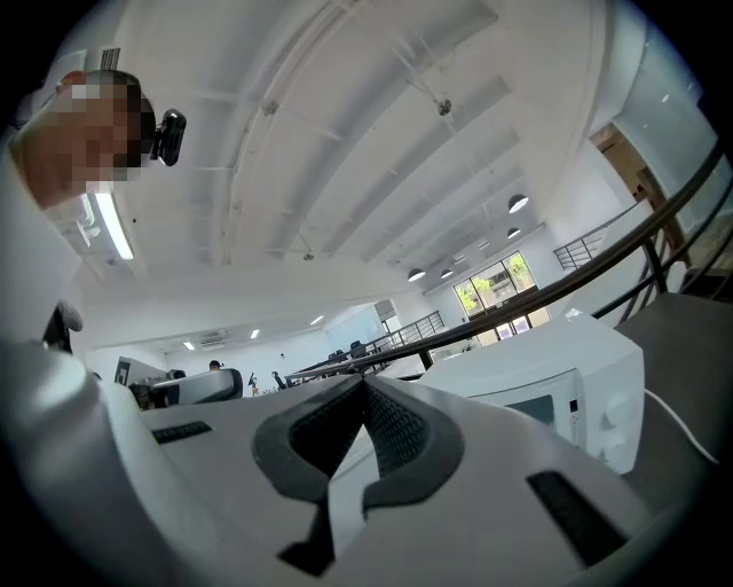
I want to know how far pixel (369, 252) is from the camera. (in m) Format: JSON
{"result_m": 5.65}
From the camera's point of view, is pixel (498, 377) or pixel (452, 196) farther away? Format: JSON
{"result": "pixel (452, 196)"}
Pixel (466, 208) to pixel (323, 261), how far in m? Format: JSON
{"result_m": 4.79}
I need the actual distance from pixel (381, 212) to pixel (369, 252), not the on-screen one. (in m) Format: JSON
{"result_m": 1.66}
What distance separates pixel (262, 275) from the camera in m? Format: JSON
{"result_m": 3.64}
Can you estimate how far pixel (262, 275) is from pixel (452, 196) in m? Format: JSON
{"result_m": 5.32}
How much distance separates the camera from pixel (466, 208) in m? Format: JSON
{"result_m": 4.80}
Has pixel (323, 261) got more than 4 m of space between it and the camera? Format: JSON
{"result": true}
